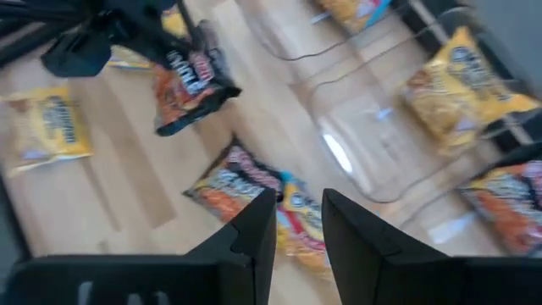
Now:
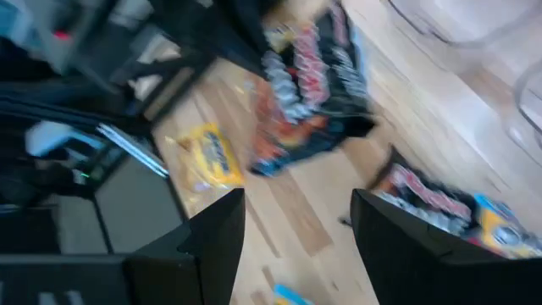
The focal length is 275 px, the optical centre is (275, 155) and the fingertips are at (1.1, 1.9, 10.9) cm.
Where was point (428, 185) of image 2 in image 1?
[256, 165]
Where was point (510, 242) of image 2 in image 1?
[299, 205]
